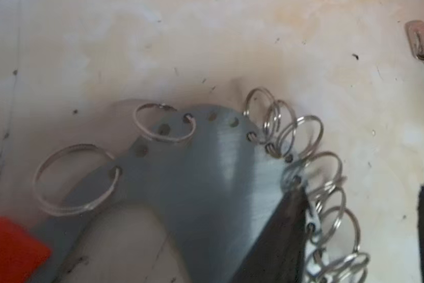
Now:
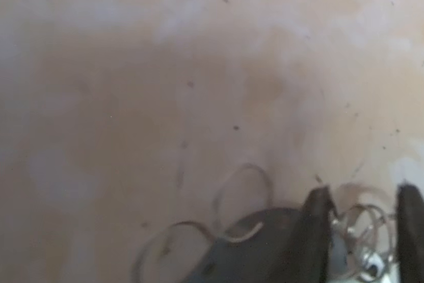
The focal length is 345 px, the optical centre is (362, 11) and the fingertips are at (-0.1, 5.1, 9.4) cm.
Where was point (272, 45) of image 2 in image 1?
[119, 30]
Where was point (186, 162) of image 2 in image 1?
[9, 153]
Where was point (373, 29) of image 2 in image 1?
[228, 13]
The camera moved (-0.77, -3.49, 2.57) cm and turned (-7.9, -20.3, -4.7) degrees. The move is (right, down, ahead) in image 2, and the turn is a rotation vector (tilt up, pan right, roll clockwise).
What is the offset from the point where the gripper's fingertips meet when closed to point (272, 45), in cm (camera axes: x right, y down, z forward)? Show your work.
Match in image 1: (119, 30)
Lens distortion: small
With the camera's turn undone = (119, 30) rotated by (7.9, 20.3, 4.7) degrees = (271, -30)
Shift in y = -30 - 45 = -75 px
Pixels from centre = -30 - 11 = -41 px
Depth = (focal length * move down - pixels from centre * move ahead) / shift = (345 * (-3.49) - (-41) * 2.57) / (-75) = (-1204.05 - (-105.37)) / (-75) = -1098.68 / (-75) = 14.6 cm
Right of the camera = (x - centre x) * depth / focal length = (272 - 362) * 14.6 / 345 = -3.8 cm
Down from the camera = (y - centre y) * depth / focal length = (45 - 11) * 14.6 / 345 = 1.4 cm
From the fingertips = (right, down, depth) - fingertips = (-3.8, 1.4, 14.6) - (-0.1, 5.1, 9.4) = (-3.7, -3.7, 5.2) cm
Is that point where the fingertips would close? no
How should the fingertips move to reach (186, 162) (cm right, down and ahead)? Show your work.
Match in image 1: (9, 153)
Lens distortion: small
With the camera's turn undone = (9, 153) rotated by (7.9, 20.3, 4.7) degrees = (200, 57)
Shift in y = 57 - 162 = -105 px
Pixels from centre = 57 - 11 = 46 px
Depth = (focal length * move down - pixels from centre * move ahead) / shift = (345 * (-3.49) - 46 * 2.57) / (-105) = (-1204.05 - 118.22) / (-105) = -1322.27 / (-105) = 12.6 cm
Right of the camera: about -6.5 cm
Down from the camera: about 5.2 cm
From the fingertips = (right, down, depth) - fingertips = (-6.5, 5.2, 12.6) - (-0.1, 5.1, 9.4) = (-6.4, 0.1, 3.2) cm
Is that point where the fingertips would close? no
